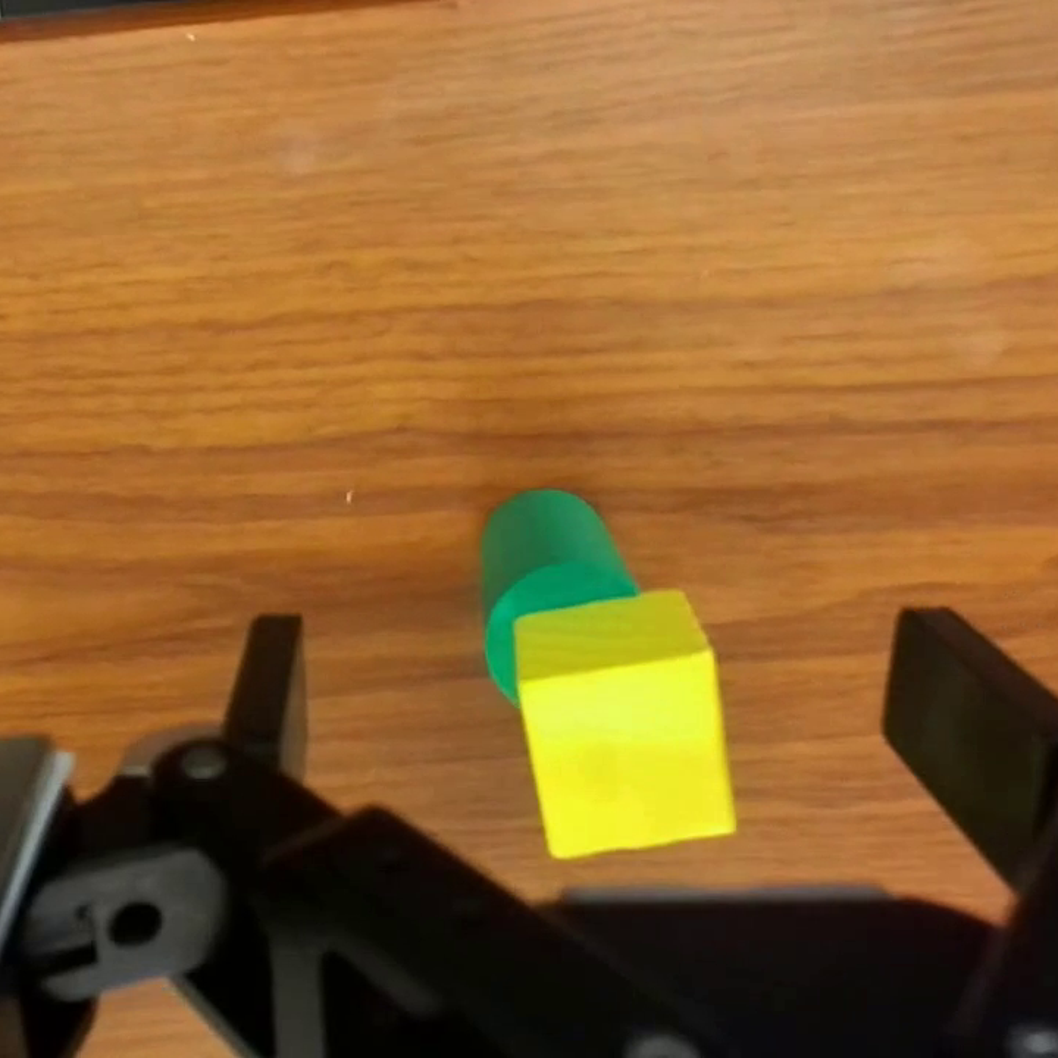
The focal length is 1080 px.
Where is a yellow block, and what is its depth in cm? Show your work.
Location: (619, 685)
Endpoints: (604, 602), (645, 847)
Size in pixels = √((645 - 604)² + (847 - 602)²) = 248 px
Real size ≈ 4.0 cm
Distance from the camera = focal length · real size / size in pixels = 1080 · 4.0 / 248 = 17.4 cm
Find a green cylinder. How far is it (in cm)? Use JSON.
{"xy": [554, 567], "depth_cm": 19.7}
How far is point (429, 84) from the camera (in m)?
0.232
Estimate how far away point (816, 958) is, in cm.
8.9
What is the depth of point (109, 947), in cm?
11.3
